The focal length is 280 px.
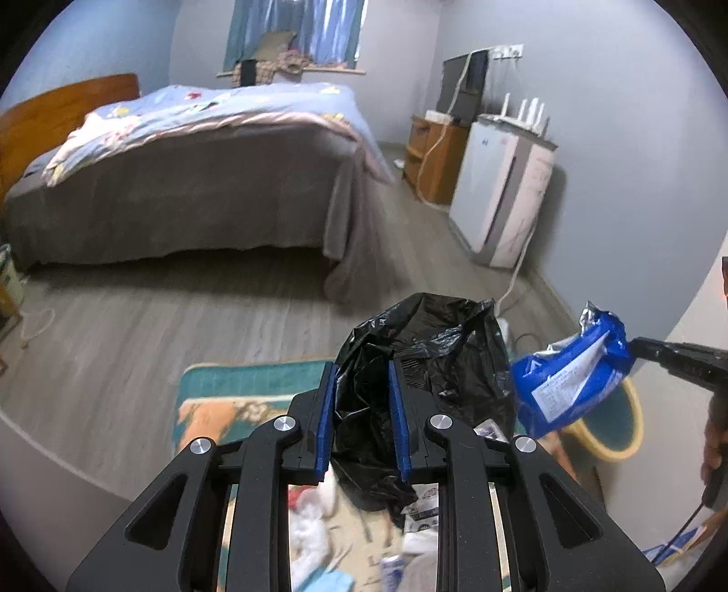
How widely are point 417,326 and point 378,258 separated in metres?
0.917

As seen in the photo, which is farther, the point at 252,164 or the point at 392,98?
the point at 392,98

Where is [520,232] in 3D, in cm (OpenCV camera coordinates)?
(65.1, -28.3, 101.8)

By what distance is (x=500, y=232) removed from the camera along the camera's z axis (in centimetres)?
101.9

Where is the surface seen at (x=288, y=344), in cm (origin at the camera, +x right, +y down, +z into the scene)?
(-19.4, 11.2, 68.9)

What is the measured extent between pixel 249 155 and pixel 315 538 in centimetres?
77.5

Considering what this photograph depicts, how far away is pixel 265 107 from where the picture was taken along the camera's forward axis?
0.578 meters

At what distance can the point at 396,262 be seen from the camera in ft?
3.396

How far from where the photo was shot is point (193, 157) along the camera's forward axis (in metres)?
0.587

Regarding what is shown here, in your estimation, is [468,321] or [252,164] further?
[252,164]

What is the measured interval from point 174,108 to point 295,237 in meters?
0.692

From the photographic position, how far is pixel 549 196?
3.066ft

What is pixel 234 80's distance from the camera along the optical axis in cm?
207.0

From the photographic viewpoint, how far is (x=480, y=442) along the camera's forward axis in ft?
0.222

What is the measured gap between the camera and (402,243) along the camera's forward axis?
1164 mm

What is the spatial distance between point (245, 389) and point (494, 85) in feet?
6.245

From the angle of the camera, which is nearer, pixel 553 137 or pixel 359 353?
pixel 359 353

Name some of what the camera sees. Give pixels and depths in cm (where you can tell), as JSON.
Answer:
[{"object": "crumpled black plastic bag", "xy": [432, 346], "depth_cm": 13.6}, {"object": "wrapper", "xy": [573, 378], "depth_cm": 19.4}, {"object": "bin", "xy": [633, 437]}]
